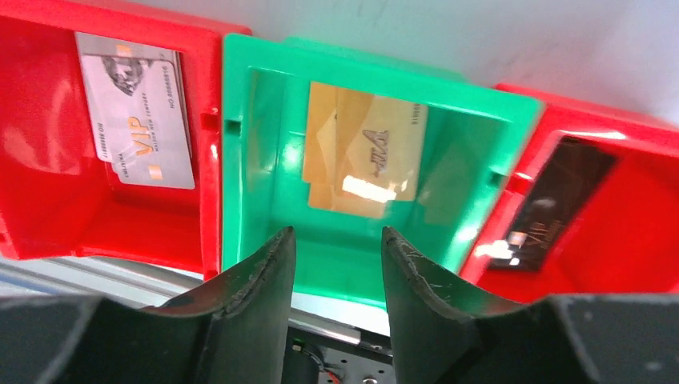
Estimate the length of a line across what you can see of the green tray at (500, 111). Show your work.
Physical size ≈ 11.9 cm
Edge pixels: (222, 150), (492, 205)
Size in the image = √((492 − 222)² + (205 − 150)²) = 276 px
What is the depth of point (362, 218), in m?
0.257
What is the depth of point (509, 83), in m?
0.200
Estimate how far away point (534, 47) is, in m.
0.189
